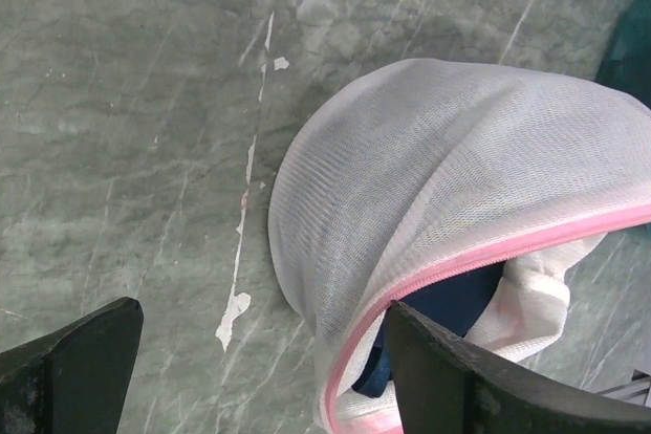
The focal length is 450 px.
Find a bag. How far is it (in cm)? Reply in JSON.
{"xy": [464, 167], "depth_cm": 16.3}
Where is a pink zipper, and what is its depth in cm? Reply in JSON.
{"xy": [384, 421], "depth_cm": 20.4}
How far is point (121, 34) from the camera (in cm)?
18.4
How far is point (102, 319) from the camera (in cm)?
11.9
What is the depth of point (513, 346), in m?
0.222
